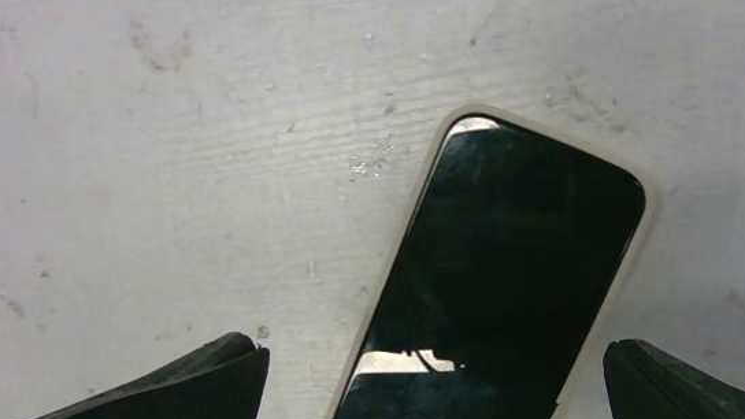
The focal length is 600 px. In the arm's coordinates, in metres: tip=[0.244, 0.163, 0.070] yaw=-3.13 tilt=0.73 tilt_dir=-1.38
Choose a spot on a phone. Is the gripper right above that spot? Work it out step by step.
Phone: at (522, 237)
Going straight down, the gripper lands at: (463, 294)
Offset right in the picture ≈ 0.020 m
Offset up in the picture ≈ 0.021 m
Picture right, in the arm's axes = (cos(yaw), sin(yaw)) = (cos(-3.13), sin(-3.13)) = (-1.000, -0.012)
Picture up, in the arm's axes = (-sin(yaw), cos(yaw)) = (0.012, -1.000)
Move = offset right · picture right + offset up · picture up = 0.020 · (-1.000, -0.012) + 0.021 · (0.012, -1.000) = (-0.020, -0.021) m
Target = tip + move = (0.244, 0.163) + (-0.020, -0.021) = (0.224, 0.142) m
Length of the move = √((-0.020)² + (-0.021)²) = 0.029 m
Lined up (within 0.02 m)? 0.029 ≥ 0.02, so no
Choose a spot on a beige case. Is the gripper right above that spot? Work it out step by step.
Beige case: at (474, 108)
Going straight down, the gripper lands at: (463, 294)
Offset right in the picture ≈ 0.004 m
Offset up in the picture ≈ 0.064 m
Picture right, in the arm's axes = (cos(yaw), sin(yaw)) = (cos(-3.13), sin(-3.13)) = (-1.000, -0.012)
Picture up, in the arm's axes = (-sin(yaw), cos(yaw)) = (0.012, -1.000)
Move = offset right · picture right + offset up · picture up = 0.004 · (-1.000, -0.012) + 0.064 · (0.012, -1.000) = (-0.003, -0.064) m
Target = tip + move = (0.244, 0.163) + (-0.003, -0.064) = (0.241, 0.099) m
Length of the move = √((-0.003)² + (-0.064)²) = 0.064 m
Lined up (within 0.02 m)? 0.064 ≥ 0.02, so no
